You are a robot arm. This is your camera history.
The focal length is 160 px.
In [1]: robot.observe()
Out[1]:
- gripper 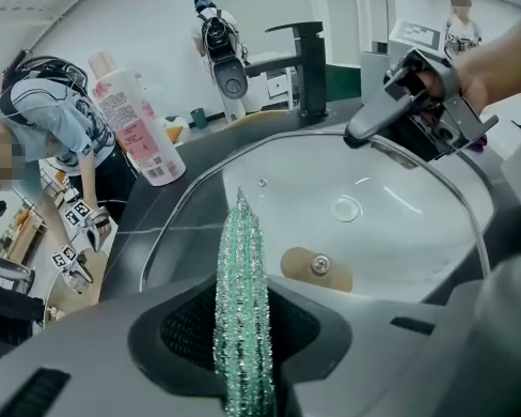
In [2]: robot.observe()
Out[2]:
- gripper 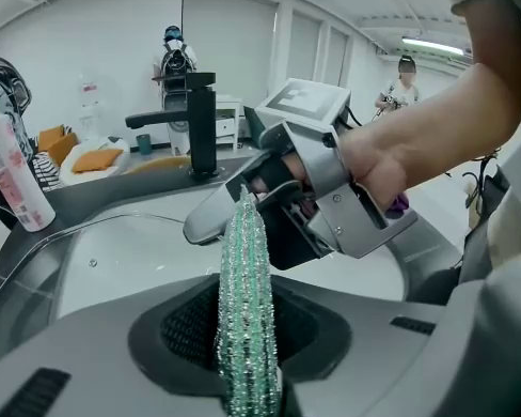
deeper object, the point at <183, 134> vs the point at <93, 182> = point at <183, 134>
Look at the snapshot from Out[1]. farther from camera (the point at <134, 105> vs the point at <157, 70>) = point at <157, 70>
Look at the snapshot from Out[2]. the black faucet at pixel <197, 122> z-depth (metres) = 0.23
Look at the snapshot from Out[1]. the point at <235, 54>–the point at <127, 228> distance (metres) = 1.96
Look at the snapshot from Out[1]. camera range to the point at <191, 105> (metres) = 2.03
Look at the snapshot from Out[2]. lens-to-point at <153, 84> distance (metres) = 1.54
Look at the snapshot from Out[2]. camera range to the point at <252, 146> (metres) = 2.55
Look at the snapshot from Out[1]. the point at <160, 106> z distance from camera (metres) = 1.86
